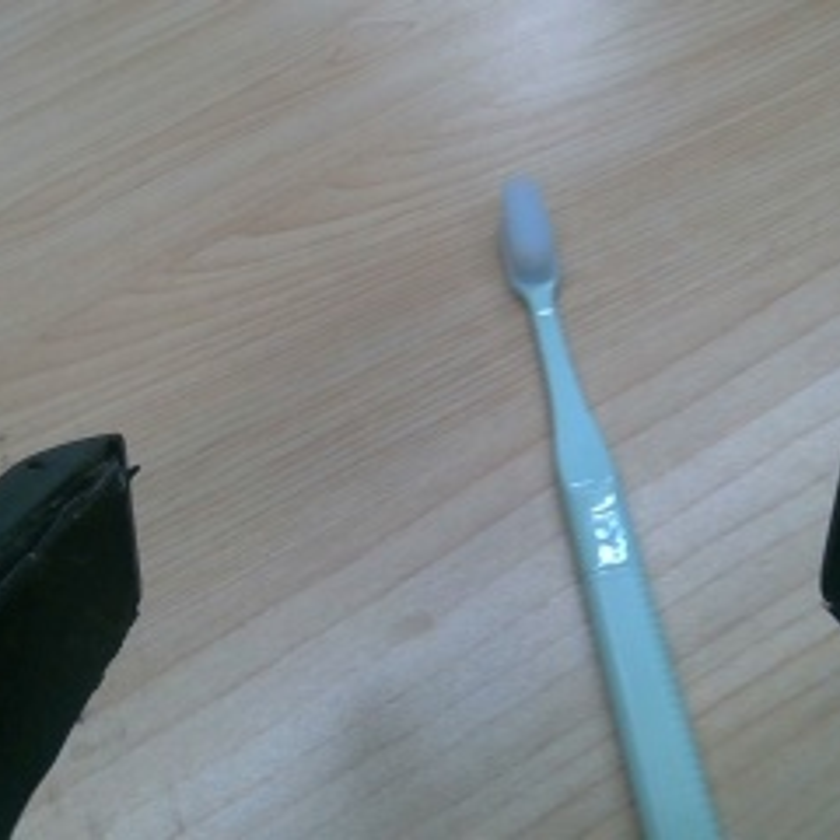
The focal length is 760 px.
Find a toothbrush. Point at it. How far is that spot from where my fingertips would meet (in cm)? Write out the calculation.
Where the fingertips would meet: at (460, 470), depth ≈ 11.4 cm
Toothbrush: at (670, 796), depth ≈ 13.4 cm
Ahead = object depth − fingertip depth = 13.4 − 11.4 = 2.0 cm
Right of the fingertips ≈ 3.9 cm
Down from the fingertips ≈ 5.9 cm
Distance = √(ahead² + right² + down²) = √(2.0² + 3.9² + 5.9²) = 7.3 cm
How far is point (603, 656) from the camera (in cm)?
14.7
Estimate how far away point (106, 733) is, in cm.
15.9
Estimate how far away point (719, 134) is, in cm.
20.9
